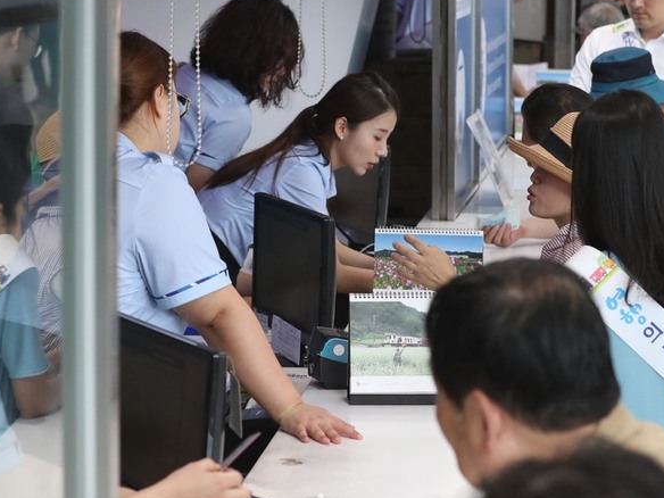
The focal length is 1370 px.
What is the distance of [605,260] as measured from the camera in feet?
7.57

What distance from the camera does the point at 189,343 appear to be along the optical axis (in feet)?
6.73

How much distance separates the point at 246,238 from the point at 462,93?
1.74m

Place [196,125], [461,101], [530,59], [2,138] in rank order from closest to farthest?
[2,138] → [196,125] → [461,101] → [530,59]

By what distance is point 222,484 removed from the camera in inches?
77.4

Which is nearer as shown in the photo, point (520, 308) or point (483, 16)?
point (520, 308)

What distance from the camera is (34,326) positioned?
137 cm

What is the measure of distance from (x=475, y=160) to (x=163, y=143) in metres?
3.33

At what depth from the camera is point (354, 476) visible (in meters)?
2.54

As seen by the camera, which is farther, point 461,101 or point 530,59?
point 530,59

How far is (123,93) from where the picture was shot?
102 inches

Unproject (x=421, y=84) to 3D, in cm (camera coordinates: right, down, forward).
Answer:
(39, -71, 594)

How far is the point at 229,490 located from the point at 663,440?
72cm

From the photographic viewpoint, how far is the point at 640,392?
2373mm

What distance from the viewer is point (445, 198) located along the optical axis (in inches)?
204

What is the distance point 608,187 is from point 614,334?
0.26 metres

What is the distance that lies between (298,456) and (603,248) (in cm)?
73

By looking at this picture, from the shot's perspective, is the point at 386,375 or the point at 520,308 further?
the point at 386,375

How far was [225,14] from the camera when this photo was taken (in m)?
4.02

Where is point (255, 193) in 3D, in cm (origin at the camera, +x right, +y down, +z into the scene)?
(-20, -14, 351)

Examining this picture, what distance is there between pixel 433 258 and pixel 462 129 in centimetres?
241

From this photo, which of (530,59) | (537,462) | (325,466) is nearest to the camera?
(537,462)

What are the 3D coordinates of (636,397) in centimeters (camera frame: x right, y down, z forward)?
(53, 26, 237)
